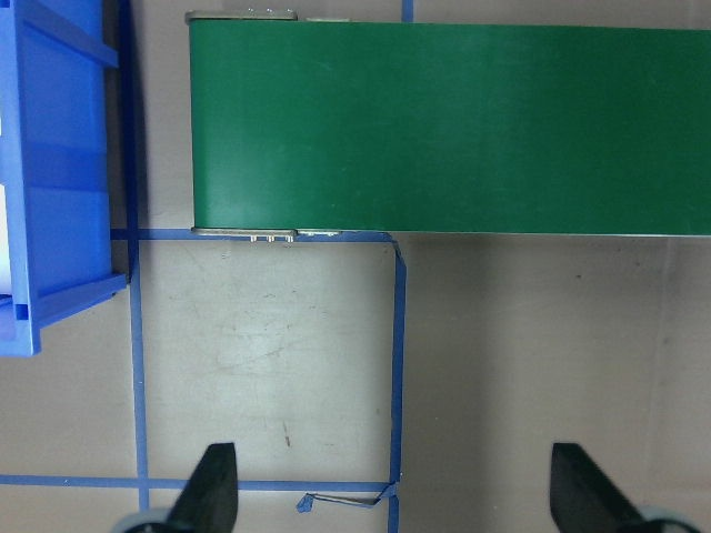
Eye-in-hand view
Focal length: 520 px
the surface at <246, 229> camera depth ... 38.8 cm
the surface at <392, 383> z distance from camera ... 47.8 cm
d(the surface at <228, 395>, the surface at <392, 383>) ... 15.3 cm
